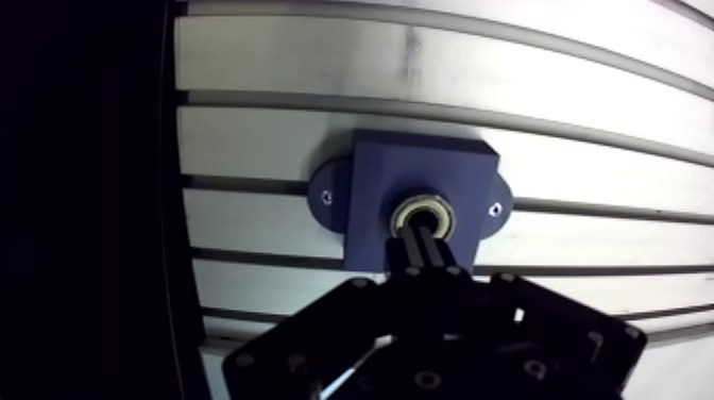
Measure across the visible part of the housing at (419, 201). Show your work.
True size ≈ 11.8 cm
Edges: (307, 201), (511, 201)
Size in pixels = 511 - 307 = 204 px
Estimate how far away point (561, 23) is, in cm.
18.7
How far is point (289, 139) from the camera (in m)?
0.220
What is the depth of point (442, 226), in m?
0.205
